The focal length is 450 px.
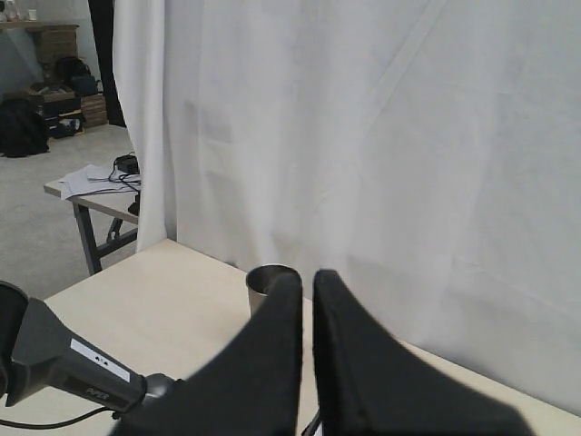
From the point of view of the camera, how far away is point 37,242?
2.648m

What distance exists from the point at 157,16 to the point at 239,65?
0.189 m

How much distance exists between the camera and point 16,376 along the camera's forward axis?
1.061ft

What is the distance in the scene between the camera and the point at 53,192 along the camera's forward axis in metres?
1.403

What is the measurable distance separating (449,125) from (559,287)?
266 millimetres

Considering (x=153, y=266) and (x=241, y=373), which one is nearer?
(x=241, y=373)

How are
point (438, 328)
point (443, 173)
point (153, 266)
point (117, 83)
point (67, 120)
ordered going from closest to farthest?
point (443, 173) → point (438, 328) → point (117, 83) → point (153, 266) → point (67, 120)

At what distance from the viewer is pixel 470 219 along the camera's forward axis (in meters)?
0.655

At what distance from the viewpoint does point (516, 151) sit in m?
0.587

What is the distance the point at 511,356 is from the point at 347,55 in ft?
1.719

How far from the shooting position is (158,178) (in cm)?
99.7

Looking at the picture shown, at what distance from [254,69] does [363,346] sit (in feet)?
2.386

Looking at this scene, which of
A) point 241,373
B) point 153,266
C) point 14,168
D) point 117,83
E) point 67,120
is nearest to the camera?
point 241,373

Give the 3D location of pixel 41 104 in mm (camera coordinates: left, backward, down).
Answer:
(2350, -4278, -919)

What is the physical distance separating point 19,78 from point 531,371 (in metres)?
5.062

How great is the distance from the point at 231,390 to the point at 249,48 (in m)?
0.744

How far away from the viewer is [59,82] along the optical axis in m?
4.729

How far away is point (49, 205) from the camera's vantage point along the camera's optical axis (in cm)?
310.8

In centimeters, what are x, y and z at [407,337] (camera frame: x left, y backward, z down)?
(-21.1, -80.6, 24.4)

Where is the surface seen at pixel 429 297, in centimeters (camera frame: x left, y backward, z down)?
(-23.3, -74.6, 16.0)

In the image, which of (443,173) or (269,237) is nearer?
(443,173)

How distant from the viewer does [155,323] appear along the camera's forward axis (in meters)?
0.837
